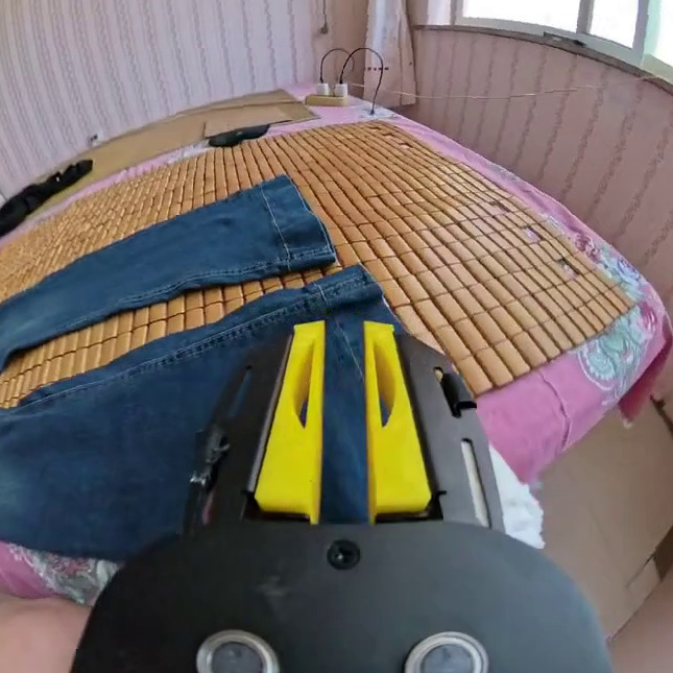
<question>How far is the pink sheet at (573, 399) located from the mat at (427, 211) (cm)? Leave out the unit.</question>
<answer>33.5</answer>
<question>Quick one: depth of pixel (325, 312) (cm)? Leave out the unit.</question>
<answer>28.2</answer>
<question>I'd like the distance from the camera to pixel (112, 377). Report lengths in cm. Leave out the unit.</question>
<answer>25.5</answer>
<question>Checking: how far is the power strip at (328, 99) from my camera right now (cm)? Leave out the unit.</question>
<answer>91.4</answer>
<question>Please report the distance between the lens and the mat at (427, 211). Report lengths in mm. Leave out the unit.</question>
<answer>418</answer>
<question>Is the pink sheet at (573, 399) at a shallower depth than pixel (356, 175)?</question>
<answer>yes</answer>
